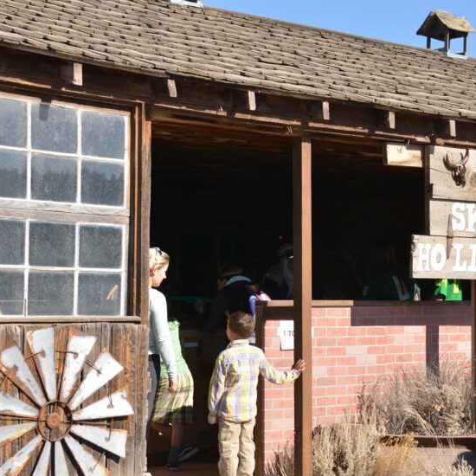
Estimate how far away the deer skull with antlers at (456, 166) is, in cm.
856.2
